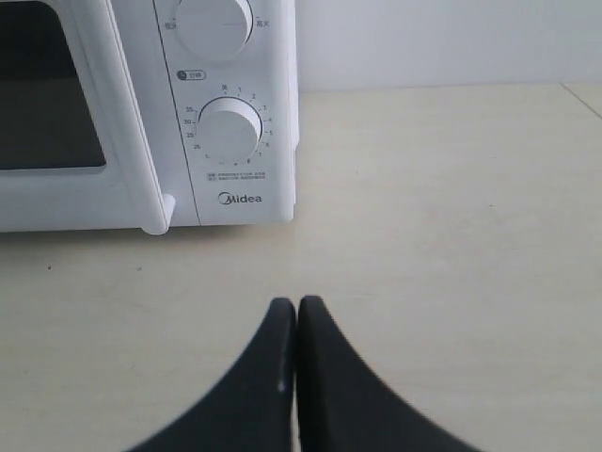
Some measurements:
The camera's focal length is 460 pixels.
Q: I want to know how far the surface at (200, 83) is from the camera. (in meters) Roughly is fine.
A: Around 0.31 meters.
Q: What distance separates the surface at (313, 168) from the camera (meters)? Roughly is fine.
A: Around 0.50 meters.
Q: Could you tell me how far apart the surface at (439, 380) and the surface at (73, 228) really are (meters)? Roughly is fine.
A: Around 0.31 meters.
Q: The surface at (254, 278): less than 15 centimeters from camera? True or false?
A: False.
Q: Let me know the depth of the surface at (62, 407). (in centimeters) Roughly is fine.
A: Around 29 centimeters.
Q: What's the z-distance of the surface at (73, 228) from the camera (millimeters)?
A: Around 393 millimeters.
